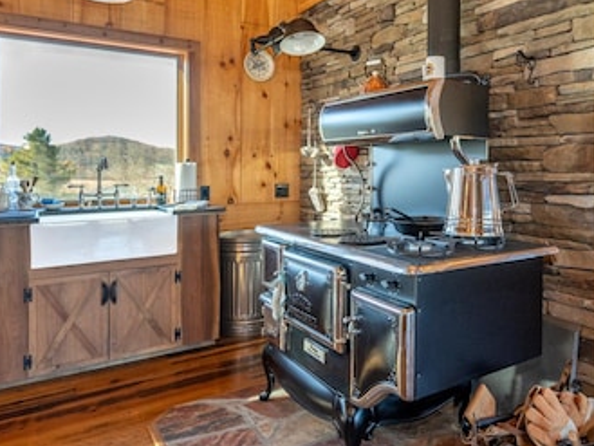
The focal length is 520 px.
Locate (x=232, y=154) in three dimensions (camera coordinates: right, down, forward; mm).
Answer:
(-485, -543, 4250)

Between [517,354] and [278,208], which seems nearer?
[517,354]

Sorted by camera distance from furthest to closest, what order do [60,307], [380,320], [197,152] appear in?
1. [197,152]
2. [60,307]
3. [380,320]

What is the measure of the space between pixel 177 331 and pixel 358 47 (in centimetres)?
234

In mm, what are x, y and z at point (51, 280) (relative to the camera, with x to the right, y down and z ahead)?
(-1412, 341, 3307)

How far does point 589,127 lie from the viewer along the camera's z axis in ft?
6.63

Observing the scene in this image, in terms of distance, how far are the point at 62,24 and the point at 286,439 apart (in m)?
3.01

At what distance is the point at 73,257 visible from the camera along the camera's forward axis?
335 cm

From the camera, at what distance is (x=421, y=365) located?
70.1 inches

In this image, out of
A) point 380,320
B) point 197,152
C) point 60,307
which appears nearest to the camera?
point 380,320

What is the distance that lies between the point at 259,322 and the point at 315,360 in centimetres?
170

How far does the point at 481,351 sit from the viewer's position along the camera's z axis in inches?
75.8

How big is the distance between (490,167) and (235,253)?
2.25 m

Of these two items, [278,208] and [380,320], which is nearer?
[380,320]

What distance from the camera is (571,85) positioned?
209cm

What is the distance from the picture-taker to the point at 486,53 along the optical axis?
2534mm

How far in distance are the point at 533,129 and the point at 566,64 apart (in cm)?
31

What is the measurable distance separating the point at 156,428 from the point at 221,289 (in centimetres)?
141

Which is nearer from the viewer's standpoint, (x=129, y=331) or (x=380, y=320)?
(x=380, y=320)

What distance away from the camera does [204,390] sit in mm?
3070

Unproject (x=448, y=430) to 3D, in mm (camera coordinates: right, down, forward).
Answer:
(732, 993, 2406)

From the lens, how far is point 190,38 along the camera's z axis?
4.05 m

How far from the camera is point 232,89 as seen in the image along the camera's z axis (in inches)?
166
